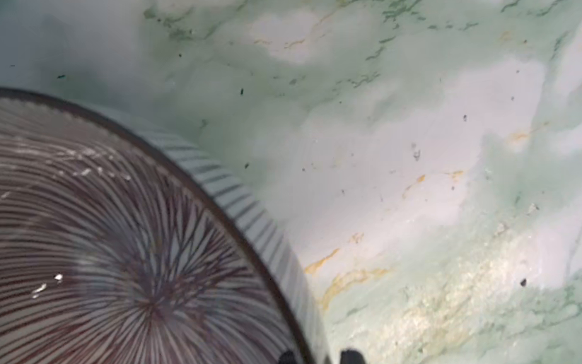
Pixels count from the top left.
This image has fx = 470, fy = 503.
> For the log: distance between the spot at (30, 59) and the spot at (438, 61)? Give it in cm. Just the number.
12.6
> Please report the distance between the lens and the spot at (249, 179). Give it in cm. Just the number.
15.1
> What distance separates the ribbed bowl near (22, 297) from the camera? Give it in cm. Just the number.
14.1
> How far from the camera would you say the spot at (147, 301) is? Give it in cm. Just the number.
14.5
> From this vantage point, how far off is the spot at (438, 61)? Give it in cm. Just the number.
15.1
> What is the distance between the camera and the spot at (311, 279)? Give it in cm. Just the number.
15.7
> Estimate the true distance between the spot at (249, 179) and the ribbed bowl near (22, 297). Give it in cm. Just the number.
7.0
